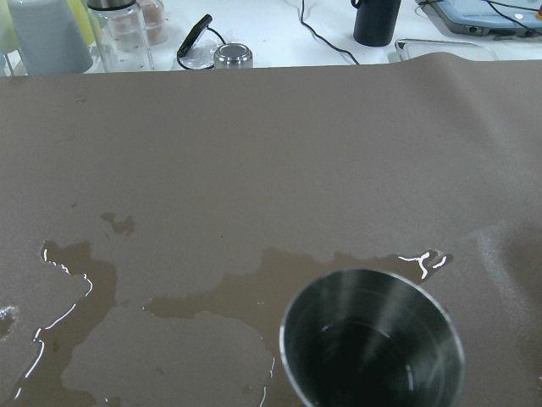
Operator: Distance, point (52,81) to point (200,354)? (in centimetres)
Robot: The distance from point (52,81) to point (200,354) is 33.9 cm.
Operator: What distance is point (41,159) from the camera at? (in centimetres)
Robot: From where the picture was taken, point (41,159) is about 32.5 cm away.
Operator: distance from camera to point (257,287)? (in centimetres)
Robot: Seen from the camera, point (257,287) lies at a depth of 24.6 cm.
